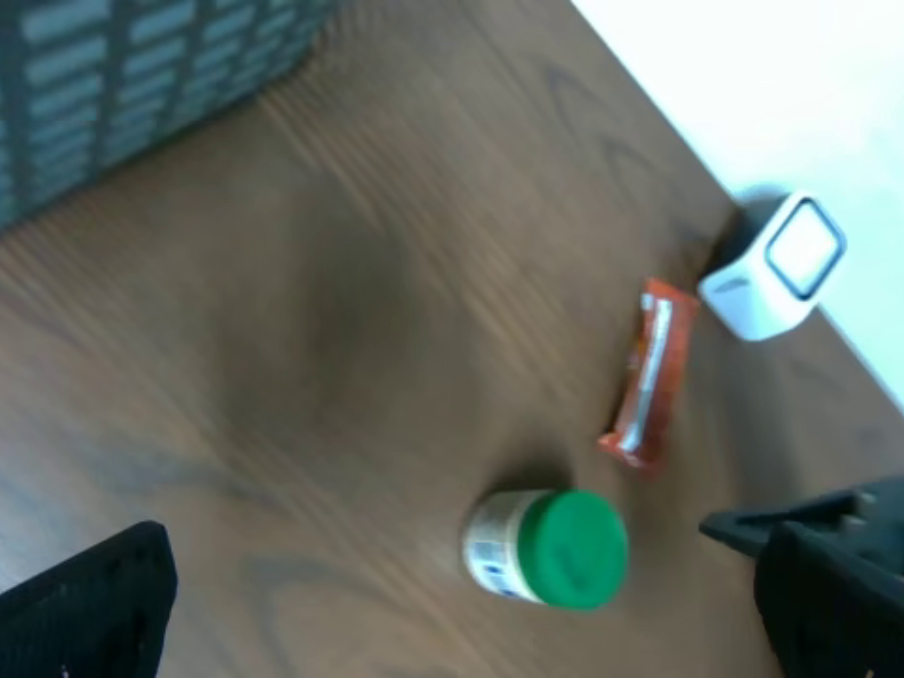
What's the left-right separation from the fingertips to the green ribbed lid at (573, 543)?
right: 6.4cm
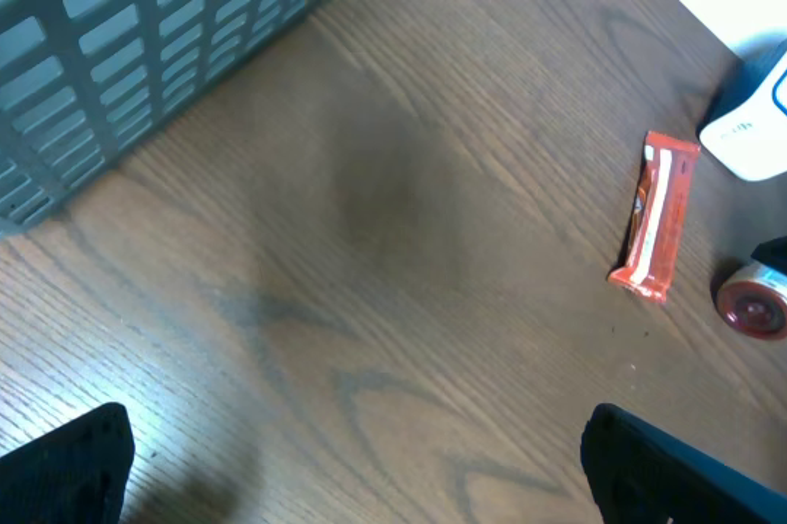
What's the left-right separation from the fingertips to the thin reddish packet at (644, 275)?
right: 26.8cm
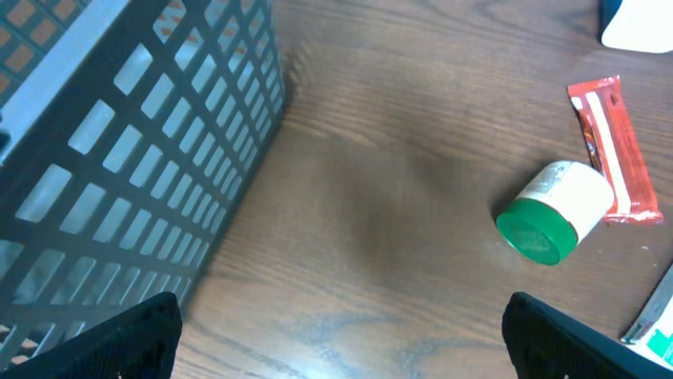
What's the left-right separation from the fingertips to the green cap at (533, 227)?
right: 17.3cm
